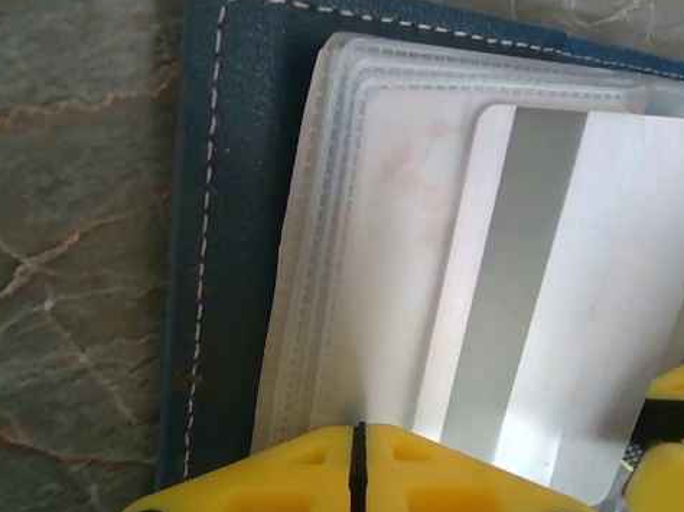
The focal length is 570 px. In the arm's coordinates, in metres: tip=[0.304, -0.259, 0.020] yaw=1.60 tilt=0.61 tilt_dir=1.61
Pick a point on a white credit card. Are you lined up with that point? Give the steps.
White credit card: at (588, 286)
Spot straight below the gripper: (327, 420)
Error right in the image: about 0.052 m
Error up in the image: about 0.017 m
Image right, in the arm's axes = (cos(yaw), sin(yaw)) = (cos(1.60), sin(1.60)) = (-0.029, 1.000)
Image up, in the arm's axes = (-sin(yaw), cos(yaw)) = (-1.000, -0.029)
Move = error right * image right + error up * image up = 0.052 * (-0.029, 1.000) + 0.017 * (-1.000, -0.029) = (-0.019, 0.052) m
Target = tip + move = (0.304, -0.259) + (-0.019, 0.052) = (0.285, -0.207) m
Length of the move = sqrt((-0.019)^2 + 0.052^2) = 0.055 m
Lined up (within 0.02 m)? 0.055 >= 0.02, so no
